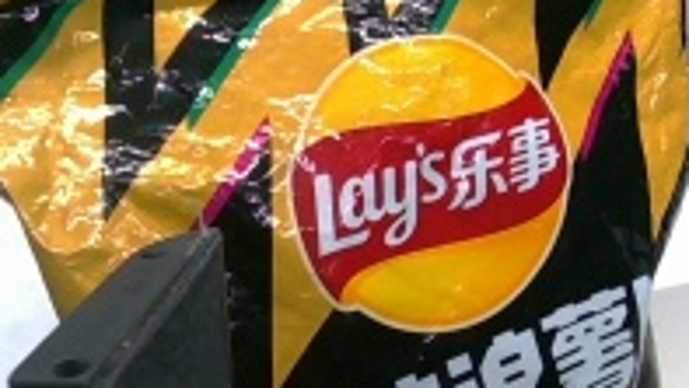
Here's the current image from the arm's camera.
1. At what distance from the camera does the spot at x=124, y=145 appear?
5.0in
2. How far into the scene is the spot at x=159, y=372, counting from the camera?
3.0in
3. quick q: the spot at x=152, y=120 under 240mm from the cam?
Yes
